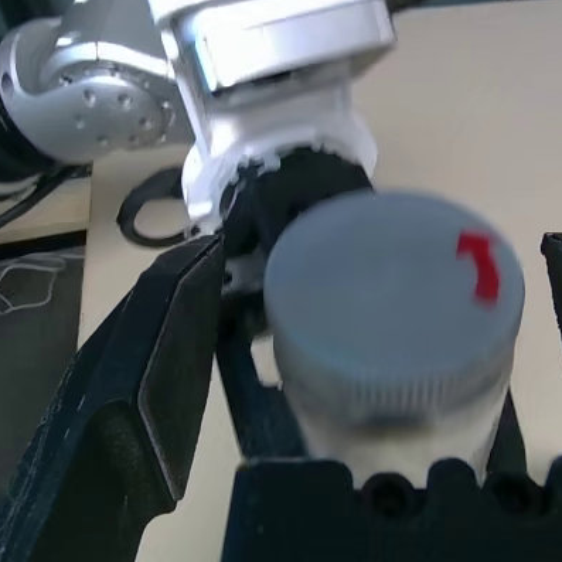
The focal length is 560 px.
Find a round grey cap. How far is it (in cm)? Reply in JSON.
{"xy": [394, 292], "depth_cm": 10.6}
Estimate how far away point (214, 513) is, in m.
0.29
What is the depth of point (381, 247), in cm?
11.4
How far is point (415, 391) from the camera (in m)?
0.10
